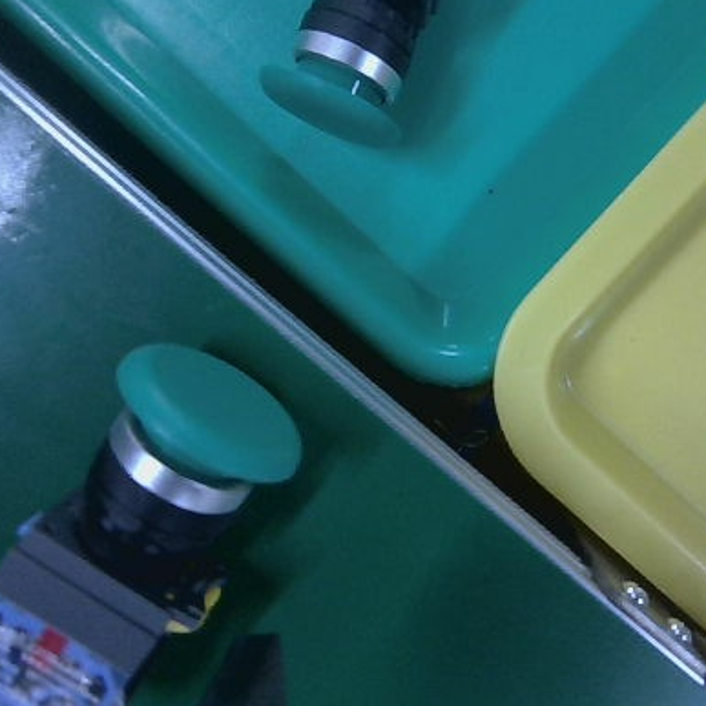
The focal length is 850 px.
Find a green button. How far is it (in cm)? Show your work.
Pixel: (216, 425)
Opposite edges: (117, 374), (298, 464)
Size in pixels = √((298 − 117)² + (464 − 374)²) = 202 px
Real size ≈ 4.0 cm
Distance from the camera = focal length × real size / size in pixels = 850 × 4.0 / 202 = 16.8 cm
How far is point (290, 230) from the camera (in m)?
0.23
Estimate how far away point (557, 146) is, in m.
0.25
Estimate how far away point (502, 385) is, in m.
0.23
